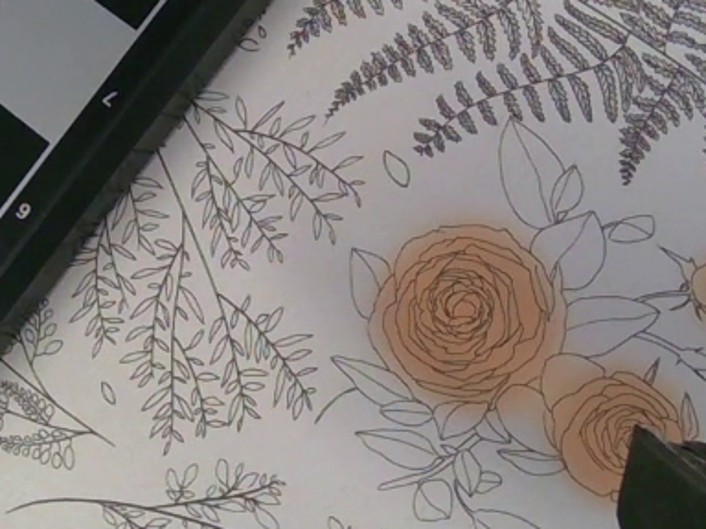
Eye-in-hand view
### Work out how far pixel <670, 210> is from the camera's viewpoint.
18.0cm or so.

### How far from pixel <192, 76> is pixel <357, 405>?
Approximately 8.2cm.

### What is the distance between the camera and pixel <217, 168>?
Estimated at 18.3cm.

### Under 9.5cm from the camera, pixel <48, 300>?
Nope

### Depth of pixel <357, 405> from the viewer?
Around 18.0cm.

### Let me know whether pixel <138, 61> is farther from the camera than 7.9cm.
Yep

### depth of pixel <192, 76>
Roughly 17.2cm.

